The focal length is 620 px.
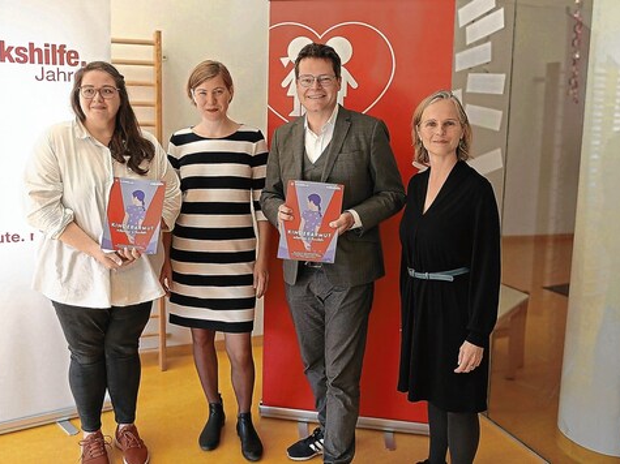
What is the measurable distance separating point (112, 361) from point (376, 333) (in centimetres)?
124

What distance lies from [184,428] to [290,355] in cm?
66

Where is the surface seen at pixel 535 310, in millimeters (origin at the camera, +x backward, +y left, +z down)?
(-3389, -1230, 430)

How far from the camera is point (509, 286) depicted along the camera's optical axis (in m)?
3.55

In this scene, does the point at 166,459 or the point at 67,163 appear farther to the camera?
the point at 166,459

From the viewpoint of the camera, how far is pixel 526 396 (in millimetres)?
3287

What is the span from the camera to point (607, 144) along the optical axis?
260 centimetres

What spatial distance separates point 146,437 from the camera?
3.09 metres

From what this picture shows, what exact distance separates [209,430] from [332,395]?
0.77 metres

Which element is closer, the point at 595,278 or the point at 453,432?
the point at 453,432

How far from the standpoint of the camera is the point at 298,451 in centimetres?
290

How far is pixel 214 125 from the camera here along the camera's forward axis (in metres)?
2.69

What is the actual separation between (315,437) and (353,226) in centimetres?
117

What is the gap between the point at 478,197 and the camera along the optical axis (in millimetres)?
2095

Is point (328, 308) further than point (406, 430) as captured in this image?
No

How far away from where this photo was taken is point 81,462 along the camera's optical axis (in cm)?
278

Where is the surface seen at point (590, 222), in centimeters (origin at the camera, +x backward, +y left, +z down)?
(-272, -122, -4)

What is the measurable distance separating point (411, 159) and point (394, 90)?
33cm

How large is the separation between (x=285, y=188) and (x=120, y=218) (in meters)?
0.66

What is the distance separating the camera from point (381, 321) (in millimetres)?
3045

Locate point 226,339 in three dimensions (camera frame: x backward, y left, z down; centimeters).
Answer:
(-292, 39, 51)
